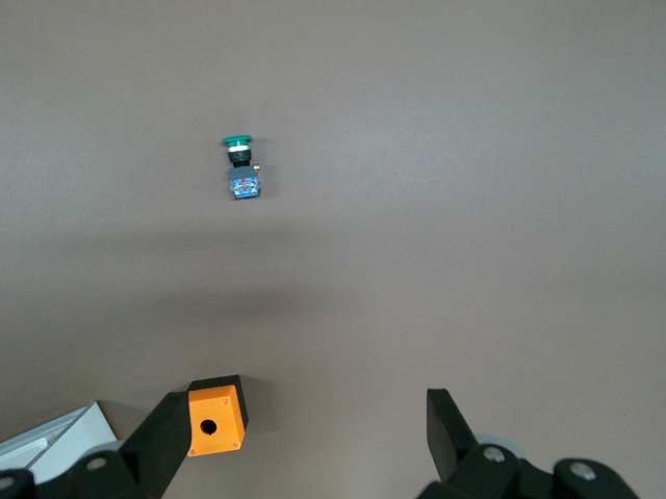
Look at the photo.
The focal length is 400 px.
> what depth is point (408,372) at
It's roughly 59.0 cm from the lens.
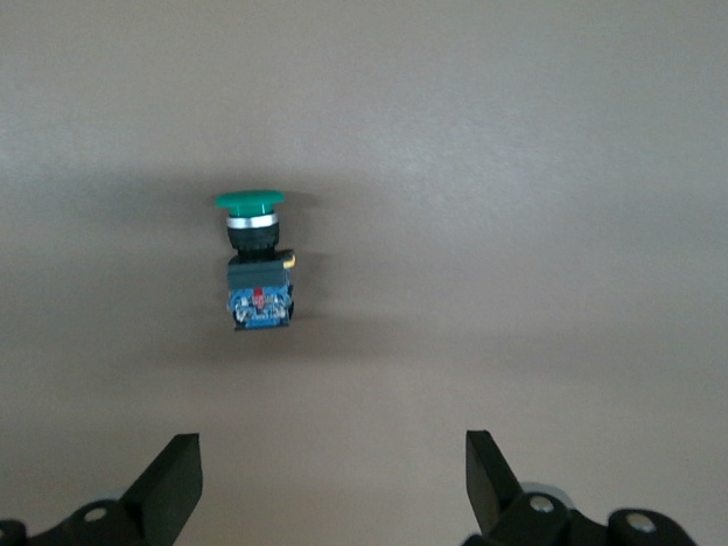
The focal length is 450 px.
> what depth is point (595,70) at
It's roughly 26.4 cm from the lens.
